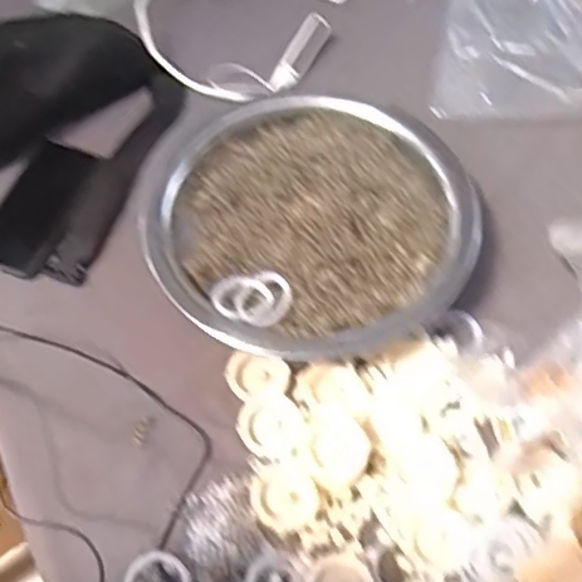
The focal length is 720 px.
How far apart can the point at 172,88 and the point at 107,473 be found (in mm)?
467

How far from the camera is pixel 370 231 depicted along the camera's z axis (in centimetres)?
69.9

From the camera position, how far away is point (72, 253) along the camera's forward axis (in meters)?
0.717

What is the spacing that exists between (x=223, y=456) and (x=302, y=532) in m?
0.096

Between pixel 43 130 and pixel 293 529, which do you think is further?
pixel 43 130

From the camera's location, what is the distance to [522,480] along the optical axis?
641mm

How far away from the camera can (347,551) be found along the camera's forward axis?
0.594m

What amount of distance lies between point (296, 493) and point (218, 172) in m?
0.333

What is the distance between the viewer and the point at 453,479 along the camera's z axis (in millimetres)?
611

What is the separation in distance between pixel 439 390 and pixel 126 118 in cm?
46.3

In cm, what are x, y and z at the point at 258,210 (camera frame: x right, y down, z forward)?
(-3.4, -8.1, 74.1)

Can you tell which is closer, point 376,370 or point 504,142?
point 376,370

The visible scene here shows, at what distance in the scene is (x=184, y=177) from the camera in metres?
0.726

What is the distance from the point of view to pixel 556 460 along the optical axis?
64.7cm

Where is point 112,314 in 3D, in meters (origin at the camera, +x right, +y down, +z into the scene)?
(-0.174, 0.023, 0.696)

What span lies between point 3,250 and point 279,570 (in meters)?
0.409

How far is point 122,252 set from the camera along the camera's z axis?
724mm

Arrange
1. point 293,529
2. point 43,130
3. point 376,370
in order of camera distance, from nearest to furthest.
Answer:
point 293,529, point 376,370, point 43,130

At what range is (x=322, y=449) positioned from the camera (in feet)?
1.994

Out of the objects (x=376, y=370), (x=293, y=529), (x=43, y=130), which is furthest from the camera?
(x=43, y=130)

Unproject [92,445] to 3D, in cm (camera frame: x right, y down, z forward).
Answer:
(-17.7, 13.8, 63.0)

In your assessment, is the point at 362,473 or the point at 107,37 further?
the point at 107,37

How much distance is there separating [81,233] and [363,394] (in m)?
0.325
